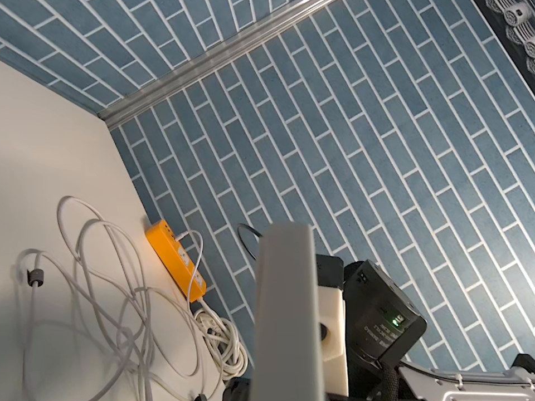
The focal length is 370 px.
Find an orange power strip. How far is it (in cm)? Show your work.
Position in the image: (174, 257)
Edge pixels: (153, 225), (200, 297)
Size in the image = √((200 − 153)² + (297 − 225)²) = 86 px
True size ≈ 15.9 cm
Depth = focal length × true size / size in the image = 370 × 15.9 / 86 = 68.4 cm
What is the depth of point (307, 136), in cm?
80.3
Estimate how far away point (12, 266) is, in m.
0.345
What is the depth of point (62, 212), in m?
0.462
